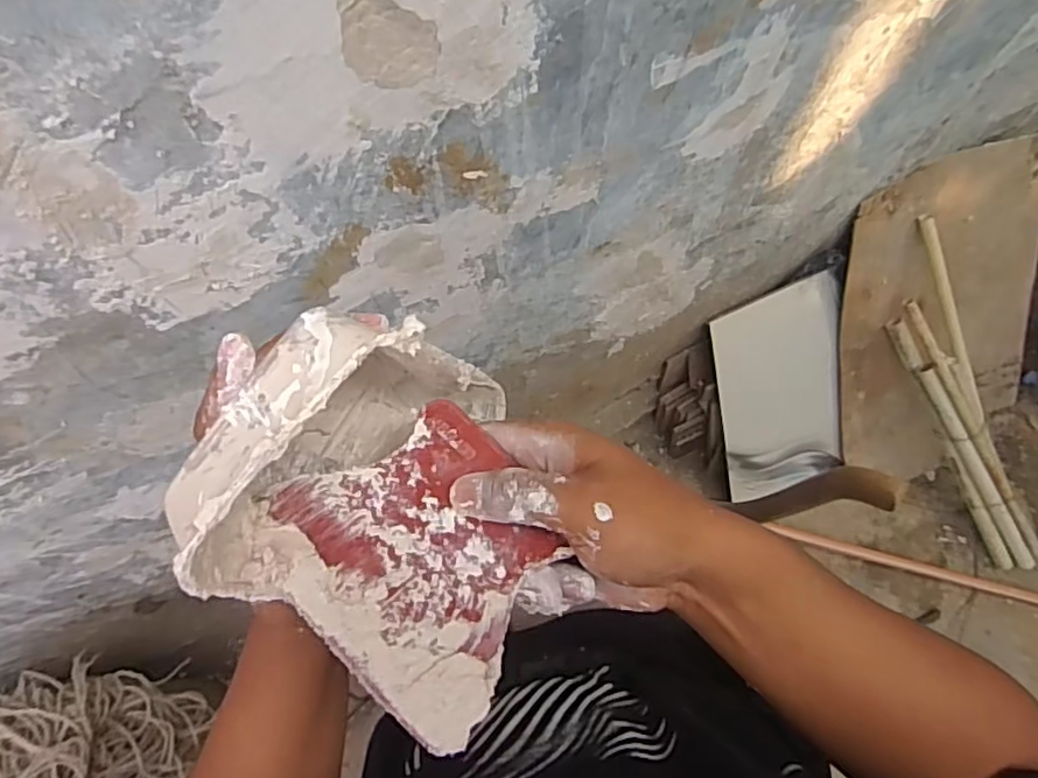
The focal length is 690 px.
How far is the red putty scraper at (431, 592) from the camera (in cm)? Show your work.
Edge pixels: (303, 477), (458, 753)
Physical size ≈ 12.6 cm
Apparent size = √((458 − 303)² + (753 − 477)²) = 317 px
Depth = focal length × physical size / apparent size = 690 × 12.6 / 317 = 27.4 cm
